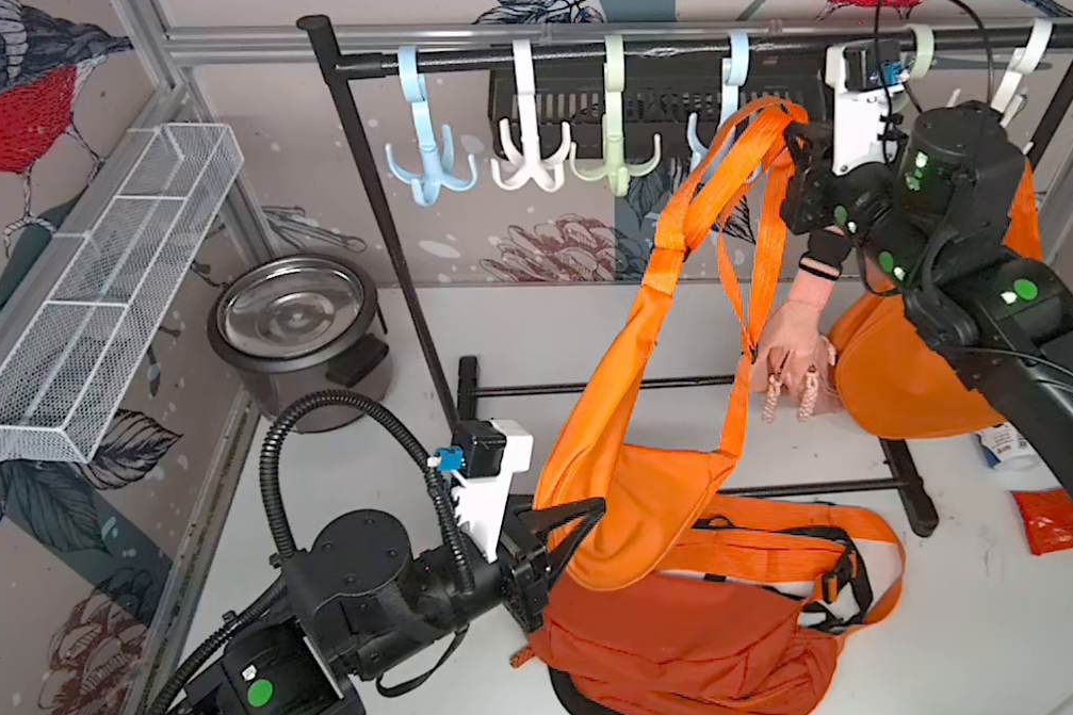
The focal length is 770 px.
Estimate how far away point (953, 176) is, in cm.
47.2
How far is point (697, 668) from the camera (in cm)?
79.3
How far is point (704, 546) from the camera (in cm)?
94.0
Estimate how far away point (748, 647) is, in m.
0.808
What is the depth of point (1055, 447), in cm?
50.1
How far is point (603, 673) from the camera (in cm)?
79.6
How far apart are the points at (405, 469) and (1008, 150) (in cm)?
43.2
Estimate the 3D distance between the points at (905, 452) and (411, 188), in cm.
72.4
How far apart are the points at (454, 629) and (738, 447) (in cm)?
34.7
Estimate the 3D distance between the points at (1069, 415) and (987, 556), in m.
0.551
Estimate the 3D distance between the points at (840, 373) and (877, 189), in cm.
37.6
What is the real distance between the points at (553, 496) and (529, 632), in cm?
9.6
